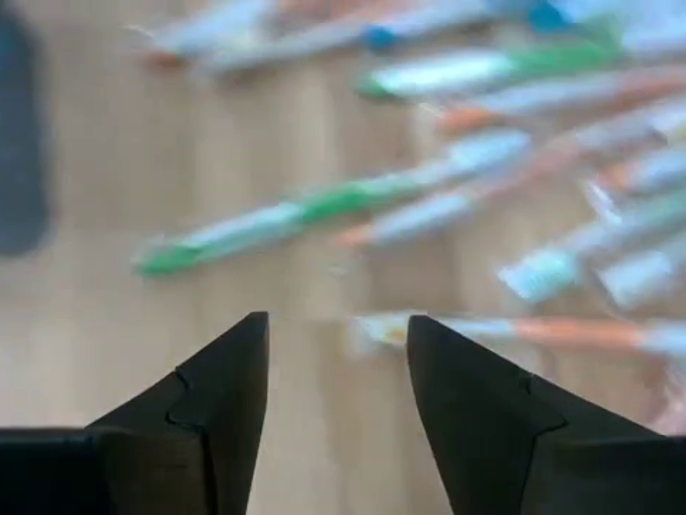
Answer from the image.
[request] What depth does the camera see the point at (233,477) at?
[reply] 2.4 inches
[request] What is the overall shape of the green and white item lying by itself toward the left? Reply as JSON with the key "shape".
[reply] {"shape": "long and thin"}
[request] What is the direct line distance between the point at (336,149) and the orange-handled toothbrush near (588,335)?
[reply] 5.6 inches
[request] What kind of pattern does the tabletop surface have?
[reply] Light wood grain
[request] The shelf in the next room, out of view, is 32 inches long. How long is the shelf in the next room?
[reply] The shelf in the next room is 32 inches long.
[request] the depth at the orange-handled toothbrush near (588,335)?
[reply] 8.6 inches
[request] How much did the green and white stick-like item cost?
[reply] Can't tell from the photo.
